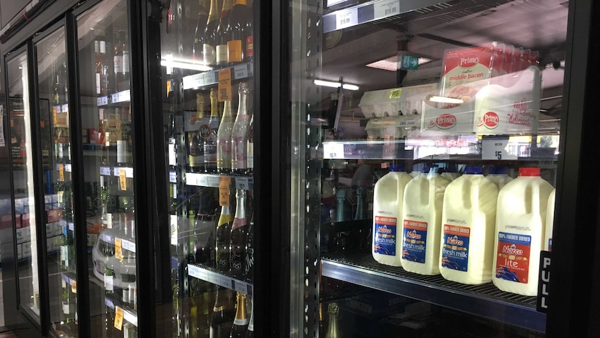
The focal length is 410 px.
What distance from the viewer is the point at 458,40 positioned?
146 centimetres

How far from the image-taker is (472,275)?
103 centimetres

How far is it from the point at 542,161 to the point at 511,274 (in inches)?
12.0

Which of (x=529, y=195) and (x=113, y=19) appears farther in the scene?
(x=113, y=19)

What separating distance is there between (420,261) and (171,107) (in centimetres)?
121

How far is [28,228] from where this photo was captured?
348cm

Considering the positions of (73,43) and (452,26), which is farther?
(73,43)

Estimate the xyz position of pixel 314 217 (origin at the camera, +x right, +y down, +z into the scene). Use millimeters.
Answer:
(45, 145, 1248)

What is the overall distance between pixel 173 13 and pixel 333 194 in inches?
42.1

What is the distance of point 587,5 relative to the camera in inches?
24.3

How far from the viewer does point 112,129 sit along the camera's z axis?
2.69m

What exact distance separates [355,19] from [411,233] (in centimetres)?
60

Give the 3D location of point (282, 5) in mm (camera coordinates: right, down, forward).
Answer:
(-49, -445, 1134)

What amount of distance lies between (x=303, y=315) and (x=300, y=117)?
0.59m

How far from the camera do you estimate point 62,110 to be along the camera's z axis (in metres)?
2.62

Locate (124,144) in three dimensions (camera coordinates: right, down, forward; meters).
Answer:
(-1.02, -0.14, 2.42)

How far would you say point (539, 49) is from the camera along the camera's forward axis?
1.19m

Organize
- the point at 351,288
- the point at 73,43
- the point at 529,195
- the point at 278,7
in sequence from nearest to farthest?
1. the point at 529,195
2. the point at 278,7
3. the point at 351,288
4. the point at 73,43

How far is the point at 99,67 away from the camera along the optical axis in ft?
8.61

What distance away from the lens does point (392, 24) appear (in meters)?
1.47

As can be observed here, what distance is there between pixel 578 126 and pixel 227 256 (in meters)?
1.54

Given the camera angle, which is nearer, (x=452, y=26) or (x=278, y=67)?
(x=278, y=67)

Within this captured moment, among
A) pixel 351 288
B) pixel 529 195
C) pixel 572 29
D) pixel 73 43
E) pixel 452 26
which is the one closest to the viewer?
pixel 572 29
